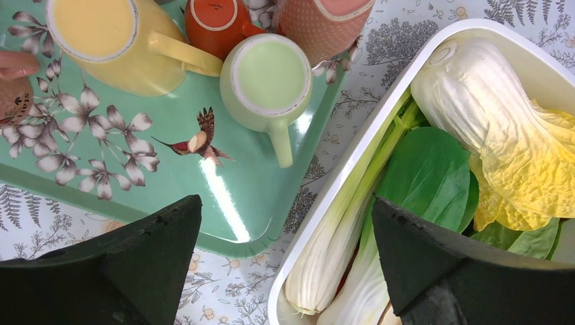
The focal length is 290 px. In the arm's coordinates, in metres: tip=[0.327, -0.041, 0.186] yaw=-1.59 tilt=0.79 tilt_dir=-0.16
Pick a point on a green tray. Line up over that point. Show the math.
Green tray: pixel (246, 189)
Where the gripper would land: (266, 168)
Offset right in the image ≈ -0.022 m
Offset up in the image ≈ -0.022 m
Image right, in the arm's axes = (cos(yaw), sin(yaw)) = (cos(-1.59), sin(-1.59)) = (-0.019, -1.000)
Image up, in the arm's axes = (-sin(yaw), cos(yaw)) = (1.000, -0.019)
Move = offset right × image right + offset up × image up = -0.022 × (-0.019, -1.000) + (-0.022) × (1.000, -0.019) = (-0.022, 0.022) m
Target = tip + move = (0.327, -0.041) + (-0.022, 0.022) = (0.305, -0.019) m
Length of the move = √((-0.022)² + 0.022²) = 0.031 m
Already lined up (within 0.02 m)? 0.031 ≥ 0.02, so no
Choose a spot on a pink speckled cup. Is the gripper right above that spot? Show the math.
Pink speckled cup: pixel (322, 24)
Where the gripper would land: (266, 168)
Offset right in the image ≈ 0.036 m
Offset up in the image ≈ 0.117 m
Image right, in the arm's axes = (cos(yaw), sin(yaw)) = (cos(-1.59), sin(-1.59)) = (-0.019, -1.000)
Image up, in the arm's axes = (-sin(yaw), cos(yaw)) = (1.000, -0.019)
Move = offset right × image right + offset up × image up = 0.036 × (-0.019, -1.000) + 0.117 × (1.000, -0.019) = (0.116, -0.038) m
Target = tip + move = (0.327, -0.041) + (0.116, -0.038) = (0.443, -0.079) m
Length of the move = √(0.116² + (-0.038)²) = 0.122 m
Lined up (within 0.02 m)? 0.122 ≥ 0.02, so no
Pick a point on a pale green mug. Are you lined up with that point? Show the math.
Pale green mug: pixel (266, 77)
Where the gripper would land: (266, 168)
Offset right in the image ≈ -0.005 m
Offset up in the image ≈ 0.076 m
Image right, in the arm's axes = (cos(yaw), sin(yaw)) = (cos(-1.59), sin(-1.59)) = (-0.019, -1.000)
Image up, in the arm's axes = (-sin(yaw), cos(yaw)) = (1.000, -0.019)
Move = offset right × image right + offset up × image up = -0.005 × (-0.019, -1.000) + 0.076 × (1.000, -0.019) = (0.076, 0.004) m
Target = tip + move = (0.327, -0.041) + (0.076, 0.004) = (0.403, -0.037) m
Length of the move = √(0.076² + 0.004²) = 0.076 m
Lined up (within 0.02 m)? 0.076 ≥ 0.02, so no
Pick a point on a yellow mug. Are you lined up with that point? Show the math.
Yellow mug: pixel (119, 36)
Where the gripper would land: (266, 168)
Offset right in the image ≈ -0.102 m
Offset up in the image ≈ 0.099 m
Image right, in the arm's axes = (cos(yaw), sin(yaw)) = (cos(-1.59), sin(-1.59)) = (-0.019, -1.000)
Image up, in the arm's axes = (-sin(yaw), cos(yaw)) = (1.000, -0.019)
Move = offset right × image right + offset up × image up = -0.102 × (-0.019, -1.000) + 0.099 × (1.000, -0.019) = (0.101, 0.100) m
Target = tip + move = (0.327, -0.041) + (0.101, 0.100) = (0.428, 0.059) m
Length of the move = √(0.101² + 0.100²) = 0.142 m
Lined up (within 0.02 m)? 0.142 ≥ 0.02, so no
